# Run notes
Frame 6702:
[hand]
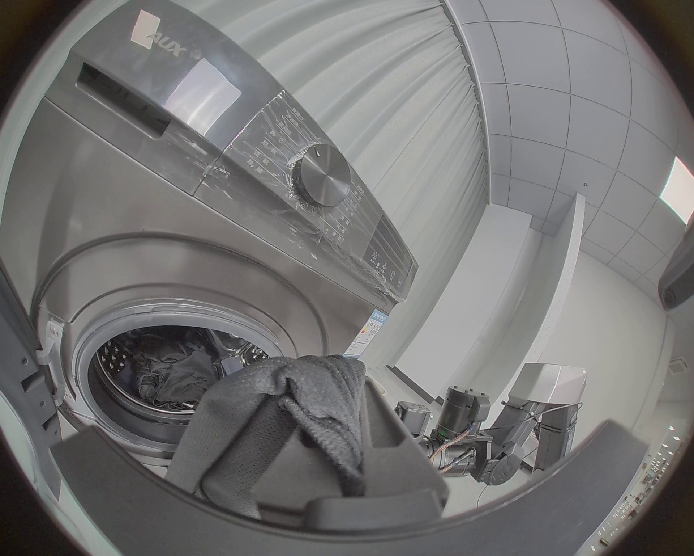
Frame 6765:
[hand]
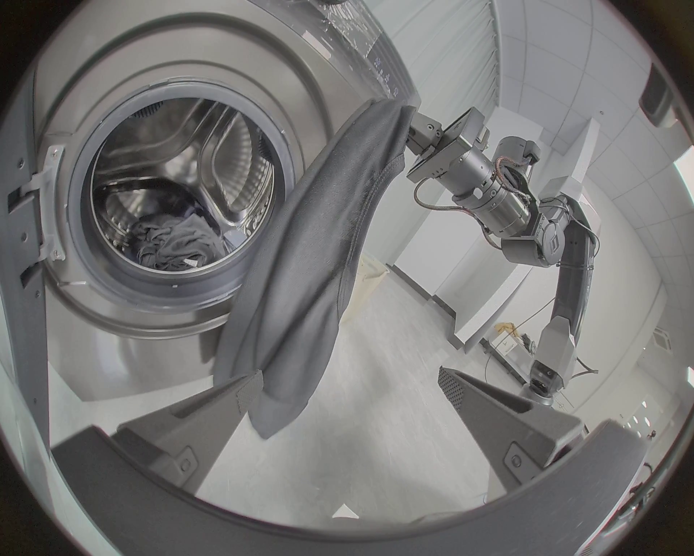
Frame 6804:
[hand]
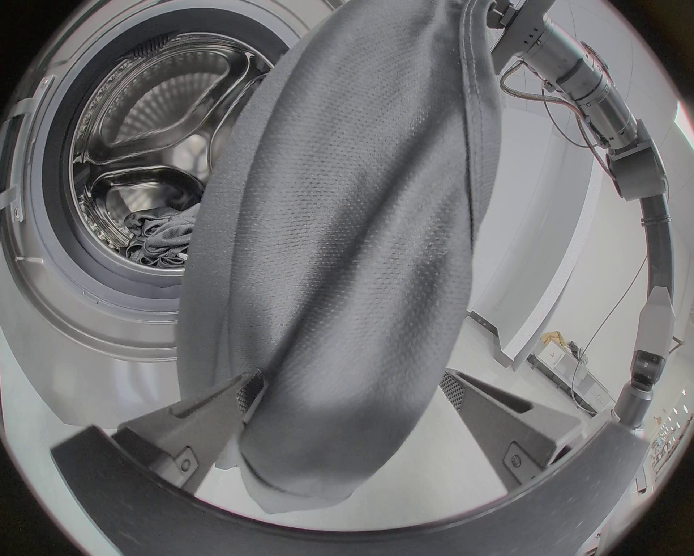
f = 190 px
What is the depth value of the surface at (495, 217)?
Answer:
1788 mm
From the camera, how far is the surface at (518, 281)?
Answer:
1734 mm
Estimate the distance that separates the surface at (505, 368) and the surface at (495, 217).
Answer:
1652 mm
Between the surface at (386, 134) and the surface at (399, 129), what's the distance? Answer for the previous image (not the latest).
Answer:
14 mm
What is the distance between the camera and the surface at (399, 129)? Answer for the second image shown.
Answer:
141 mm
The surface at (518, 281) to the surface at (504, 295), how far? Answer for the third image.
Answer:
240 mm
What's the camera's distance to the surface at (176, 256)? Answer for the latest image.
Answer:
210 mm
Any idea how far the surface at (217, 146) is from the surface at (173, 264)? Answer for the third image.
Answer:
269 mm
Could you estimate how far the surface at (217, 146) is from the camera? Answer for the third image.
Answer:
291 mm
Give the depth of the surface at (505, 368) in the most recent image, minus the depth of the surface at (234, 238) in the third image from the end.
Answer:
1011 mm
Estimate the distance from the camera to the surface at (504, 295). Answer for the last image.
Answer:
1845 mm
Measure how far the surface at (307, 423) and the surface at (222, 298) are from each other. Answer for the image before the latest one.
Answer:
449 mm
